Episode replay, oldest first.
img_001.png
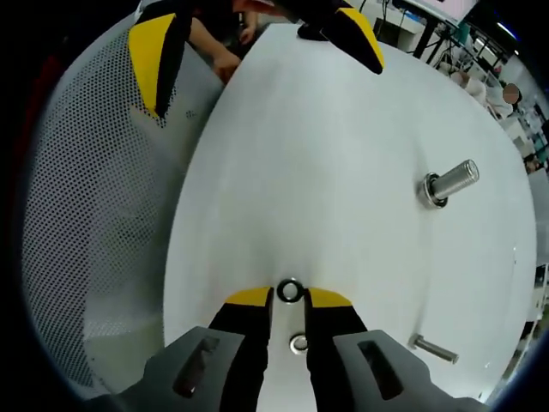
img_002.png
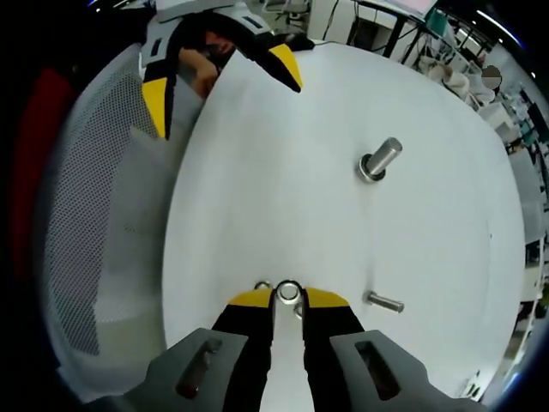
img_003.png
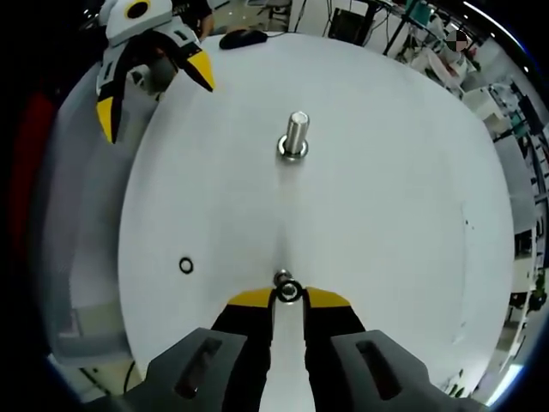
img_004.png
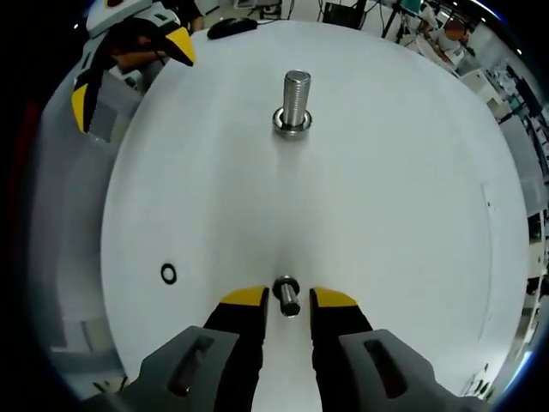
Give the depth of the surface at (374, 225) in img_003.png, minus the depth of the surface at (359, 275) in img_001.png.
7.4 centimeters.

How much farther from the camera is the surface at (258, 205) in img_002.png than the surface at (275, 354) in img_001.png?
8.2 centimeters.

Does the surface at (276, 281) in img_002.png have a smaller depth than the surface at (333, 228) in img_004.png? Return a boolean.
False

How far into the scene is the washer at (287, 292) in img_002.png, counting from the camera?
12.6 centimeters.

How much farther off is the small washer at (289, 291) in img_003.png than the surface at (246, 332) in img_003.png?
6.5 centimeters.

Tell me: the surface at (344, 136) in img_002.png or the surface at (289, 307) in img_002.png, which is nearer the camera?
The surface at (289, 307) in img_002.png.

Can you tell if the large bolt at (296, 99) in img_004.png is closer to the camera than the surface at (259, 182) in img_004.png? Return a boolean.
True

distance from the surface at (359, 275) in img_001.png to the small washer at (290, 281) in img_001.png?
5.4 centimeters.

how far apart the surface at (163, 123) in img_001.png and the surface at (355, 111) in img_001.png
19.7 centimeters.

